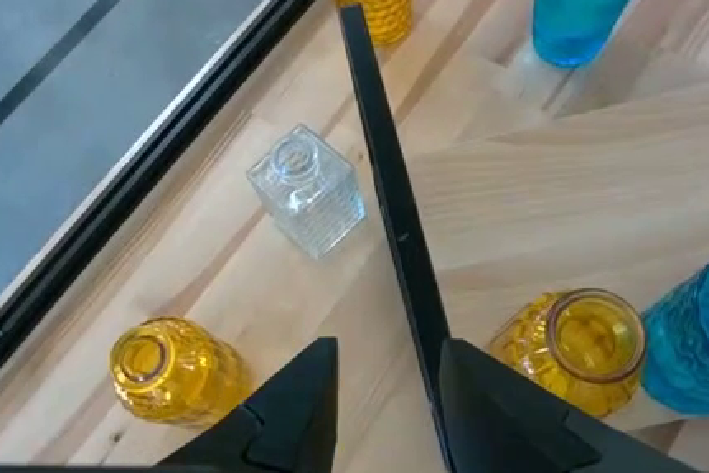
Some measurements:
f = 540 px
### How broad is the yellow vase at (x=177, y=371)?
Something like 0.061 metres.

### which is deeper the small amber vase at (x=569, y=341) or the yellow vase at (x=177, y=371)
The more distant is the yellow vase.

